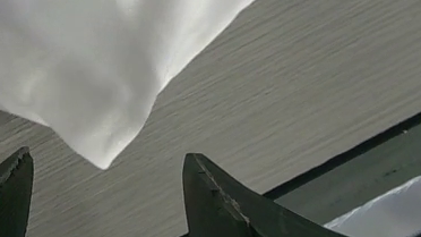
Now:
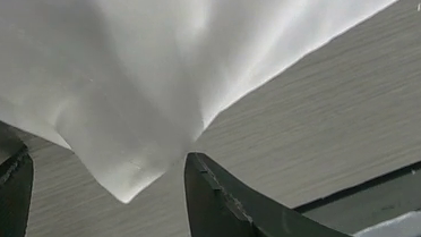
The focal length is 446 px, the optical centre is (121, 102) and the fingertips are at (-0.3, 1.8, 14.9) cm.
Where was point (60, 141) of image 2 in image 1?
[36, 118]
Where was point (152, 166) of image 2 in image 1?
[121, 130]
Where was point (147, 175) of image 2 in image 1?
[119, 139]
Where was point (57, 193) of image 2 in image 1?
[48, 176]
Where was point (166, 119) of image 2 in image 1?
[125, 83]
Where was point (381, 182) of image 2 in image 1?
[375, 145]
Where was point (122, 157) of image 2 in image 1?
[92, 124]
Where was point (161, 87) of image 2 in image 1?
[113, 54]
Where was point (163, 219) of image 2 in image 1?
[160, 198]
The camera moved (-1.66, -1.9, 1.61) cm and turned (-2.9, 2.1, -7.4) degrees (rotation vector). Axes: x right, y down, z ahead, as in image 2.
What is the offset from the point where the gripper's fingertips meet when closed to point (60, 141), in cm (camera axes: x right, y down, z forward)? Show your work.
Same point in image 1: (36, 118)
Lens distortion: small
With the camera's turn undone = (36, 118) rotated by (2.9, -2.1, 7.4) degrees = (19, 83)
Disparity in y = 83 − 141 = -58 px
Pixels from centre = 83 − 102 = -19 px
Depth = (focal length × move down − pixels from centre × move ahead) / disparity = (446 × (-1.9) − (-19) × 1.61) / (-58) = (-847.4 − (-30.59)) / (-58) = -816.81 / (-58) = 14.1 cm
Right of the camera = (x − centre x) × depth / focal length = (60 − 121) × 14.1 / 446 = -1.9 cm
Down from the camera = (y − centre y) × depth / focal length = (141 − 102) × 14.1 / 446 = 1.2 cm
Offset = (right, down, depth) − fingertips = (-1.9, 1.2, 14.1) − (-0.3, 1.8, 14.9) = (-1.6, -0.6, -0.8) cm
Between the fingers? yes
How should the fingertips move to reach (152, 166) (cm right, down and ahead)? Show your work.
Same point in image 1: (121, 130)
Lens distortion: small
With the camera's turn undone = (121, 130) rotated by (2.9, -2.1, 7.4) degrees = (103, 106)
Disparity in y = 106 − 166 = -60 px
Pixels from centre = 106 − 102 = 4 px
Depth = (focal length × move down − pixels from centre × move ahead) / disparity = (446 × (-1.9) − 4 × 1.61) / (-60) = (-847.4 − 6.44) / (-60) = -853.84 / (-60) = 14.2 cm
Right of the camera = (x − centre x) × depth / focal length = (152 − 121) × 14.2 / 446 = 1.0 cm
Down from the camera = (y − centre y) × depth / focal length = (166 − 102) × 14.2 / 446 = 2.0 cm
Offset = (right, down, depth) − fingertips = (1.0, 2.0, 14.2) − (-0.3, 1.8, 14.9) = (1.3, 0.2, -0.7) cm
Between the fingers? yes
